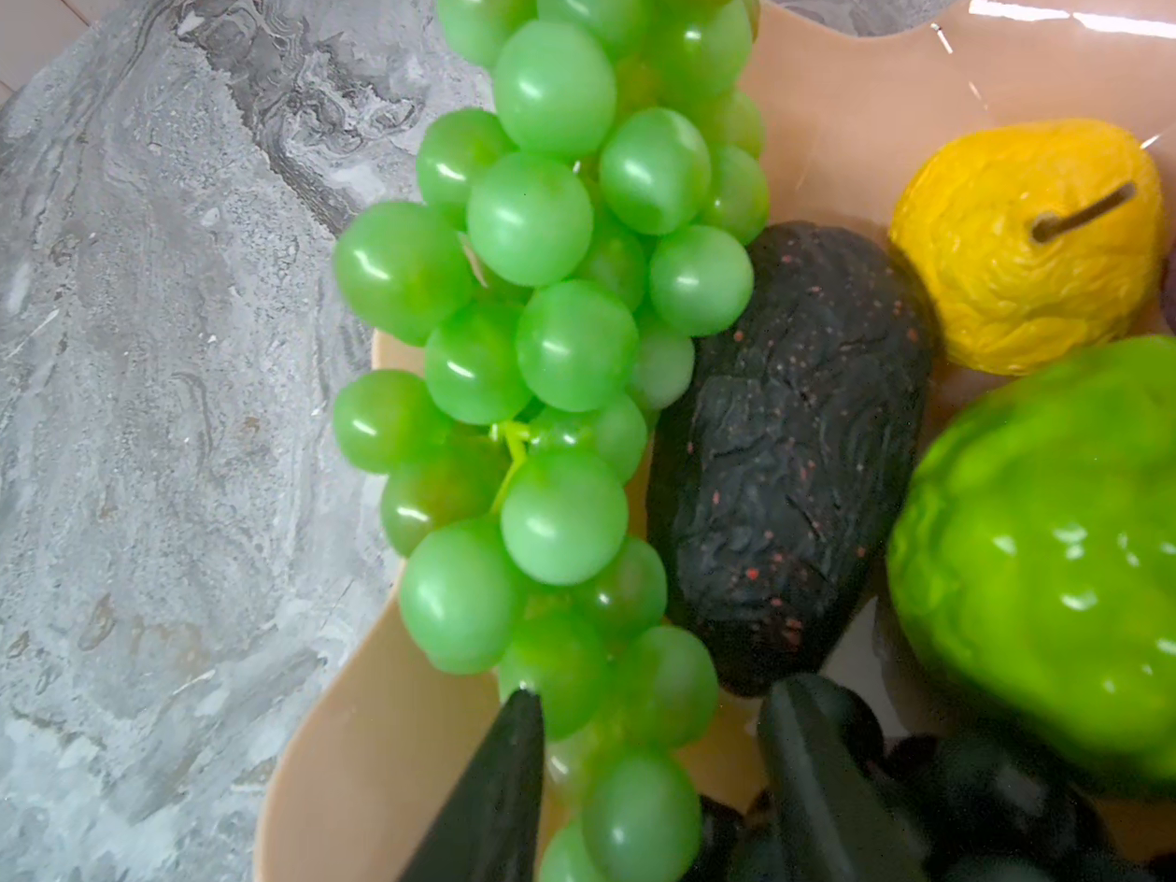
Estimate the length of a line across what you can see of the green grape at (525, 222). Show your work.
True span ~ 1.8 cm
Edges: (476, 253), (584, 186)
Apparent span = sqrt((584 - 476)**2 + (253 - 186)**2) = 127 px
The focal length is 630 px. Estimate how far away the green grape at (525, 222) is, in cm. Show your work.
Distance = focal length * true span / apparent span = 630 * 1.8 / 127 = 8.9 cm
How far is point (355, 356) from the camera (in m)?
0.231
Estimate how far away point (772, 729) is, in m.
0.089
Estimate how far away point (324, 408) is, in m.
0.224
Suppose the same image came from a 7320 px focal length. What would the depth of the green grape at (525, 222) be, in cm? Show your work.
Distance = focal length * true span / apparent span = 7320 * 1.8 / 127 = 103.7 cm
